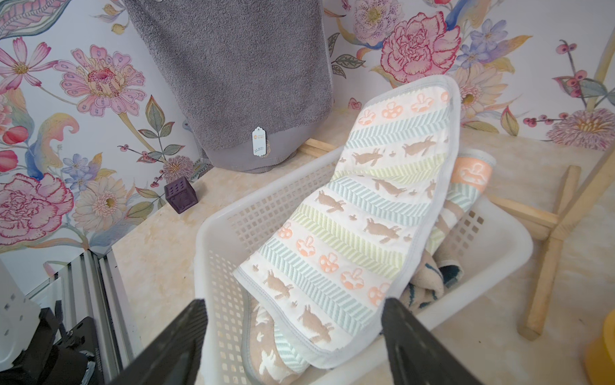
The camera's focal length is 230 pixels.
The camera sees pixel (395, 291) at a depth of 224 millimetres.
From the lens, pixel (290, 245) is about 320 millimetres away.
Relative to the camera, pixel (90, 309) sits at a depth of 431 millimetres.
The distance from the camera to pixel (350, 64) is 606 millimetres.
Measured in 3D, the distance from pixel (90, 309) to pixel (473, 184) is 680 millimetres.
